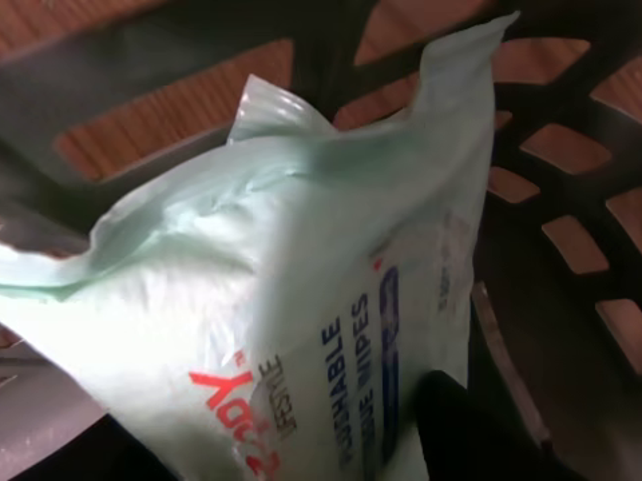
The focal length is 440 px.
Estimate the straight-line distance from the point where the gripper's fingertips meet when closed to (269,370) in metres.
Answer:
0.033

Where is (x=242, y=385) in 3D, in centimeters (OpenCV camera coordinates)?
(-1.2, 2.1, 6.4)

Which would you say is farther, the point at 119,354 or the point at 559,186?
the point at 559,186

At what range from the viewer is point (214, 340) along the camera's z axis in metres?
0.063

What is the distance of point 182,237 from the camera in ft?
0.226

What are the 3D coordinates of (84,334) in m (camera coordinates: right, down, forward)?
(-0.036, 0.014, 0.063)

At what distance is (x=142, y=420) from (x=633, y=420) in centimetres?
15.0

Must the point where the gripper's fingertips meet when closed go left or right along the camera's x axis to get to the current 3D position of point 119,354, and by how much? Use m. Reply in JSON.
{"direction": "left", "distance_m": 0.024}

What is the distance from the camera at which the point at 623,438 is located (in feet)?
0.463

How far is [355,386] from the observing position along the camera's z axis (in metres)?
0.076

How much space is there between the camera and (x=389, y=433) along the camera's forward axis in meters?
0.084

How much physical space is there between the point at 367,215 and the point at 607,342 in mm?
111

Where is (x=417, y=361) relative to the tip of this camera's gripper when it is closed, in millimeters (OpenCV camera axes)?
(25, -10, -9)

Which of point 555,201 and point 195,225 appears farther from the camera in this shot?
point 555,201

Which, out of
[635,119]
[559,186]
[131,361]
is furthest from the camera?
[559,186]

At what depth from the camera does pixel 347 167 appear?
0.252ft

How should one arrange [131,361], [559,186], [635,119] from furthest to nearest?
[559,186] > [635,119] > [131,361]

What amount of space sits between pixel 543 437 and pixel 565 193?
7.8 cm

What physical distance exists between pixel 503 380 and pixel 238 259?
11.2cm

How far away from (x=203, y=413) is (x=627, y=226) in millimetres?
115

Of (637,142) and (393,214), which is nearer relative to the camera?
(393,214)

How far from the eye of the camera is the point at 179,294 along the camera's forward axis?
6.3 cm

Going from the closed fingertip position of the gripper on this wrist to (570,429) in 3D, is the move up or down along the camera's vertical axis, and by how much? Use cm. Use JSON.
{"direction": "down", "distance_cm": 2.7}

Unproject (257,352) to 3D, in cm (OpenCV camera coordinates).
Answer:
(-1.0, 1.7, 6.4)

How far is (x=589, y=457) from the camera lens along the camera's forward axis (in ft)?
0.465

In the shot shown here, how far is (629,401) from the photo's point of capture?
0.140 meters

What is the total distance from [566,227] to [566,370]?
0.155 feet
